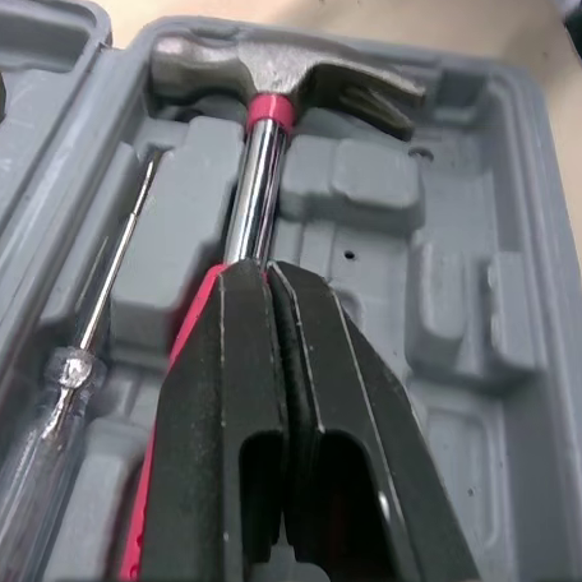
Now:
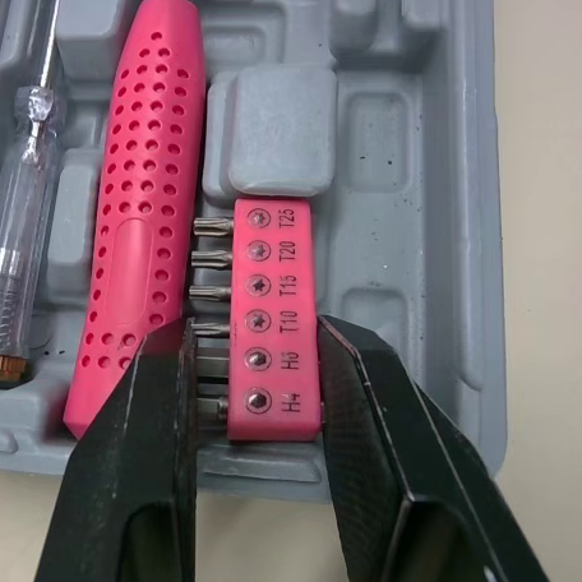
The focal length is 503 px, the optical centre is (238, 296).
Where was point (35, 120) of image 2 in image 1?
[65, 387]
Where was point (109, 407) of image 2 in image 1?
on the gripper
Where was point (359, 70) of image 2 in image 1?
[434, 384]
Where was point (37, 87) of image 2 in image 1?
[77, 349]
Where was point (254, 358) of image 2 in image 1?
out of view
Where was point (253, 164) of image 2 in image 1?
hidden
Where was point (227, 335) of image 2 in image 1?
out of view
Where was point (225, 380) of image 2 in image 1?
out of view
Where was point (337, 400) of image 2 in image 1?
on the gripper
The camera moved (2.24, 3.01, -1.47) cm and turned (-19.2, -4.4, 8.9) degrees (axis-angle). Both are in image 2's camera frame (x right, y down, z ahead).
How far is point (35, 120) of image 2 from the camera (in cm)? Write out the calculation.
Match in image 1: (65, 387)
Lens distortion: small
With the camera's turn undone = (65, 387) rotated by (19.2, 4.4, -8.9) degrees = (112, 239)
Parallax in y = 239 - 120 = 119 px
Pixels from centre = 239 - 296 = -57 px
Depth = (focal length · move down - pixels from centre · move ahead) / parallax = (503 · 3.01 - (-57) · (-1.47)) / 119 = (1514.03 - 83.79) / 119 = 1430.24 / 119 = 12.0 cm
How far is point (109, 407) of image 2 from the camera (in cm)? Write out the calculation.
Match in image 1: it moves with the camera, so can't triangulate
Estimated depth ≈ 6.8 cm
